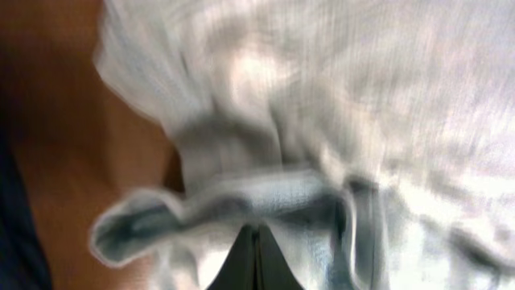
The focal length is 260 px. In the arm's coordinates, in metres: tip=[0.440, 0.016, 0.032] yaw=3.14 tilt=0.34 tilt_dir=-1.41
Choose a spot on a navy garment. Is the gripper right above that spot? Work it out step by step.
Navy garment: pixel (24, 266)
Going straight down, the gripper lands at: (260, 204)
Error right in the picture ~ -0.125 m
Error up in the picture ~ -0.036 m
Picture right, in the arm's axes = (cos(yaw), sin(yaw)) = (cos(3.14), sin(3.14)) = (-1.000, 0.002)
Picture up, in the arm's axes = (-sin(yaw), cos(yaw)) = (-0.002, -1.000)
Move = error right * picture right + error up * picture up = -0.125 * (-1.000, 0.002) + (-0.036) * (-0.002, -1.000) = (0.125, 0.036) m
New position = tip + move = (0.440, 0.016) + (0.125, 0.036) = (0.565, 0.052) m
Length of the move = sqrt(0.125**2 + 0.036**2) = 0.130 m
Lined up (within 0.02 m)? 0.130 >= 0.02, so no
